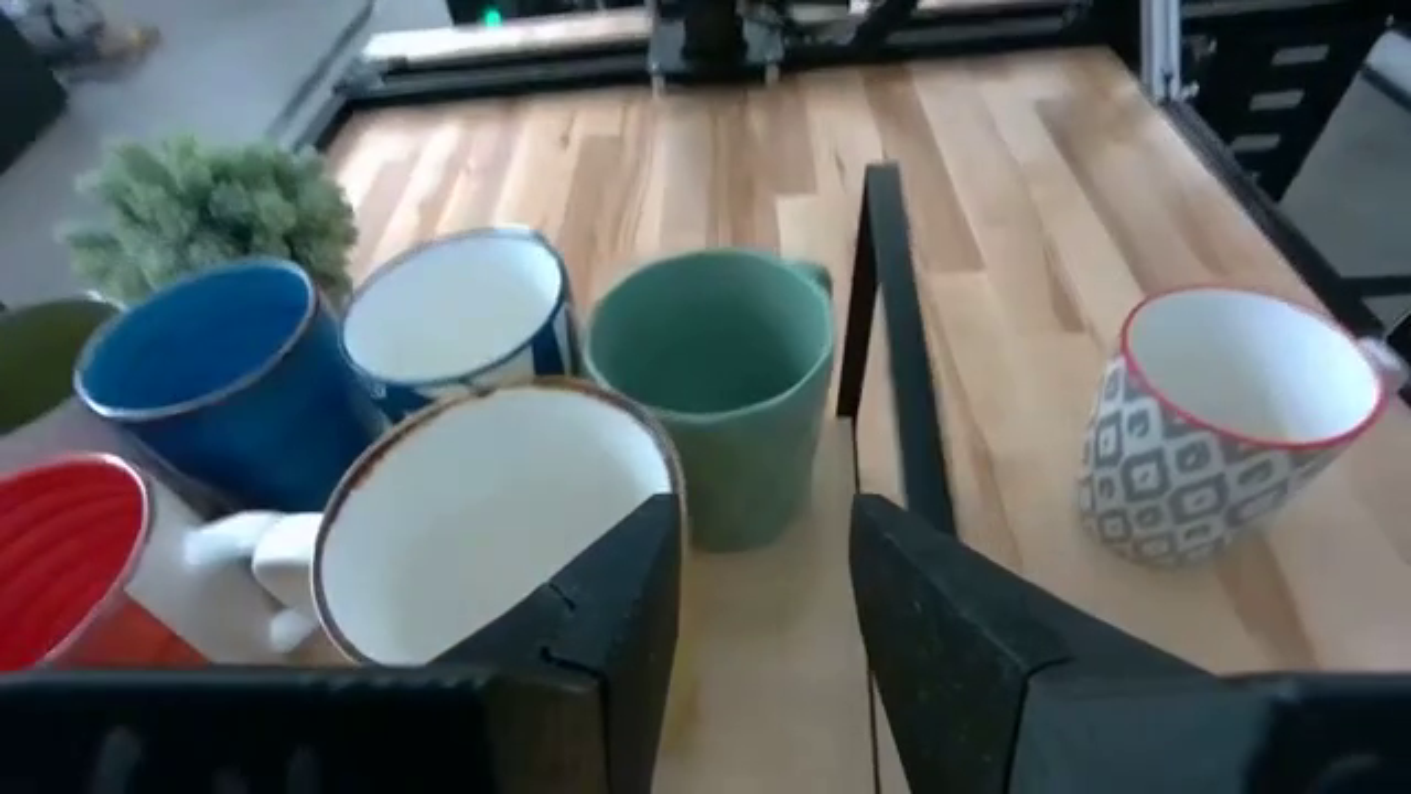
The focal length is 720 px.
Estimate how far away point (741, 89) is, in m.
0.667
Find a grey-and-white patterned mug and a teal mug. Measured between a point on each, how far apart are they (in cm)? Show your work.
Grey-and-white patterned mug: pixel (1246, 389), depth ≈ 29.0 cm
Teal mug: pixel (708, 345), depth ≈ 30.5 cm
Difference across the image ≈ 22.2 cm
Depth difference = 30.5 − 29.0 = 1.5 cm
Straight-line distance = √(difference across the image² + depth difference²) = √(22.2² + 1.5²) = 22.3 cm
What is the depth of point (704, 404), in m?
0.324
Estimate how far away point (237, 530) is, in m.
0.222
